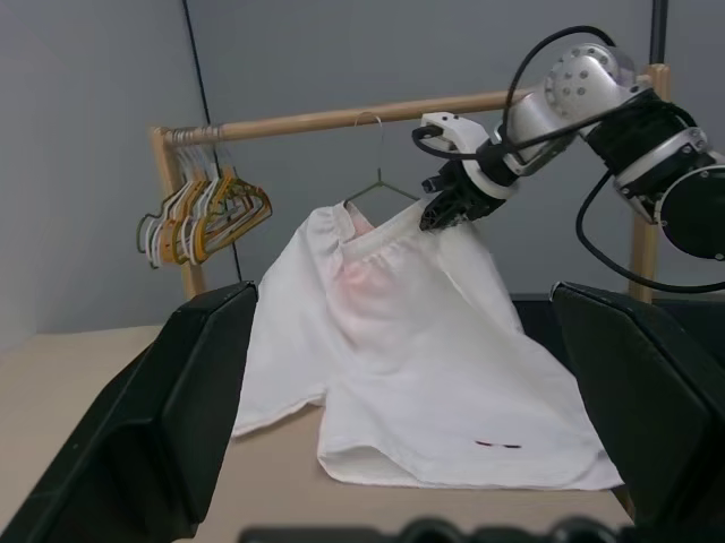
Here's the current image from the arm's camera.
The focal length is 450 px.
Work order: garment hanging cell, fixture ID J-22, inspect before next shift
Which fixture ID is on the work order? J-22
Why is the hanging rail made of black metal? It isn't black metal; the rail looks like light-coloured wood.
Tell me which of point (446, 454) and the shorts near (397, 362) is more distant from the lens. the shorts near (397, 362)
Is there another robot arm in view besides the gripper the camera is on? Yes, another arm reaches in from the right.
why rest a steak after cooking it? Resting helps it hold on to more of its juices when you cut it.
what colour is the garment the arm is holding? White, with a pinkish patch
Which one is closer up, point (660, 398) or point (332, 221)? point (660, 398)
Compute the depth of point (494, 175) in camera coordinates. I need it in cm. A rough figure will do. 44 centimetres
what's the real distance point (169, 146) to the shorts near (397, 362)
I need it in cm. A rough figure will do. 49 centimetres
